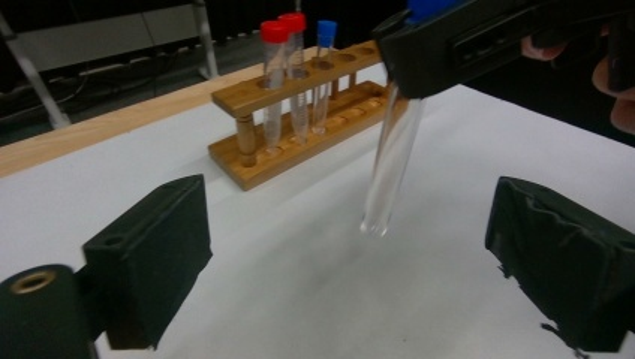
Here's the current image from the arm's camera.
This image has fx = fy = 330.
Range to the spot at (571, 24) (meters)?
0.10

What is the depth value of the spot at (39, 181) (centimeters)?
30

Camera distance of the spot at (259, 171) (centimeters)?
30

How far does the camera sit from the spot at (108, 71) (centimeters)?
187

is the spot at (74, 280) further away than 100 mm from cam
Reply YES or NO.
NO.

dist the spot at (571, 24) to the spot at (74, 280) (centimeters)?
15

